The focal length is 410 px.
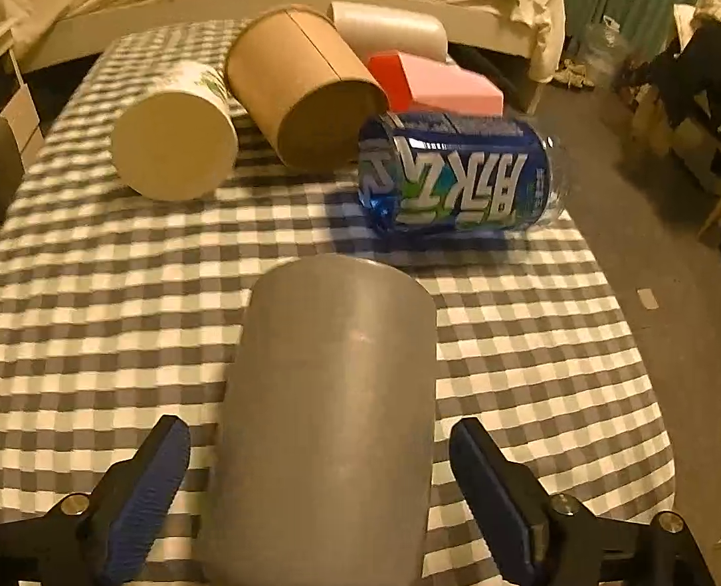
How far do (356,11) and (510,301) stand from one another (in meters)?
0.259

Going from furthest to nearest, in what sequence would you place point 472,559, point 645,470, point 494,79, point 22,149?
point 494,79 → point 22,149 → point 645,470 → point 472,559

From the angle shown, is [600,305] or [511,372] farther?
[600,305]

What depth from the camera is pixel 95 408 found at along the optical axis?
145 mm

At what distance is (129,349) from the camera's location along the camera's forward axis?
0.164 meters

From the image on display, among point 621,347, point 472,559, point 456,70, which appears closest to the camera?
point 472,559

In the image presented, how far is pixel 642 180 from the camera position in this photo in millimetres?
1419

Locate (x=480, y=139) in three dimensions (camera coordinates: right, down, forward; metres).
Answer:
(0.061, -0.076, 0.188)

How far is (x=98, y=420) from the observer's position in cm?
14.3

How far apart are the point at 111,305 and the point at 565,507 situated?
0.659 feet

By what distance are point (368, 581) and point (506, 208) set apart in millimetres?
180

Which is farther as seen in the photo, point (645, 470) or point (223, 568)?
point (645, 470)

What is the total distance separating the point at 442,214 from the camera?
0.192 m

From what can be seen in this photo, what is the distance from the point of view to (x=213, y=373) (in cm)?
16.7

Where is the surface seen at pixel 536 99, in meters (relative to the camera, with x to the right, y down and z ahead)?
(0.731, -0.785, 1.426)

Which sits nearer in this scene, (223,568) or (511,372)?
(223,568)

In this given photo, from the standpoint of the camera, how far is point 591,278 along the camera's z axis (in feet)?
0.789

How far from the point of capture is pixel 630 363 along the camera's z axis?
20.8cm

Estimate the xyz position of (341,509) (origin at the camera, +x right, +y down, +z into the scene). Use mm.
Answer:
(-4, 52, 88)

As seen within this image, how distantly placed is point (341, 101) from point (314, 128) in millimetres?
22

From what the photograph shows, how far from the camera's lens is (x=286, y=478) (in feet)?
0.291

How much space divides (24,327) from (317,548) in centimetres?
18.5

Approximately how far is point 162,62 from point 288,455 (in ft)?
1.295
